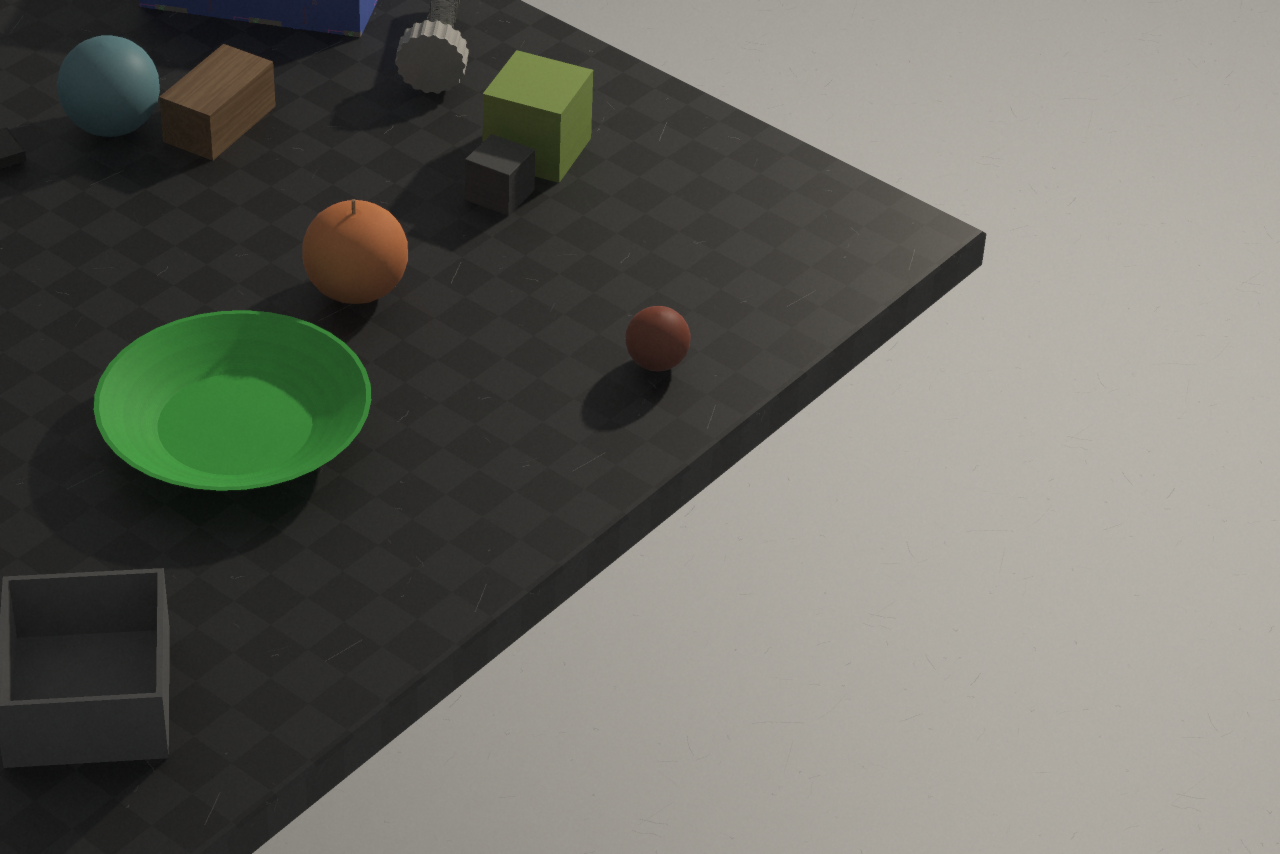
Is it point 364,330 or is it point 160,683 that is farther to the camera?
point 364,330

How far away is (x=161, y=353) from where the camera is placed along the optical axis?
175.7 cm

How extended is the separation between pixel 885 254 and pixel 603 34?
154.5 centimetres

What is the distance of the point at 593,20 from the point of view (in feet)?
11.151

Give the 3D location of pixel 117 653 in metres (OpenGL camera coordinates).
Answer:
(-0.284, -0.123, -1.589)

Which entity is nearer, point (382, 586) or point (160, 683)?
point (160, 683)

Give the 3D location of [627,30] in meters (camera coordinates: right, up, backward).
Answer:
(-0.014, 0.459, -3.386)

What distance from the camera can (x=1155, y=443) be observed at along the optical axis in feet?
9.433

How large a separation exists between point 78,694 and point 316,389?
27.1cm

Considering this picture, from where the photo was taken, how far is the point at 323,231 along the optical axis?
1792 mm

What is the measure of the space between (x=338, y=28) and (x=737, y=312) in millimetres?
402

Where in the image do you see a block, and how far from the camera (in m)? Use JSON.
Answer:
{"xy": [217, 101], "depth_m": 1.922}

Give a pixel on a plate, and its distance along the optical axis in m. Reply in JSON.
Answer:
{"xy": [232, 400], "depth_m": 1.747}

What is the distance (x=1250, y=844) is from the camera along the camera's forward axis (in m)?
2.490

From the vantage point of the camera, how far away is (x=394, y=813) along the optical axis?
248.0 cm

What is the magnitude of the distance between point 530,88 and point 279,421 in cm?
31.6

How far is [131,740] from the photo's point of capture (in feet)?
5.003

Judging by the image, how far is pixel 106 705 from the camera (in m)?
1.506

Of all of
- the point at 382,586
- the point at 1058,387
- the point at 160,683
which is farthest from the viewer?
the point at 1058,387
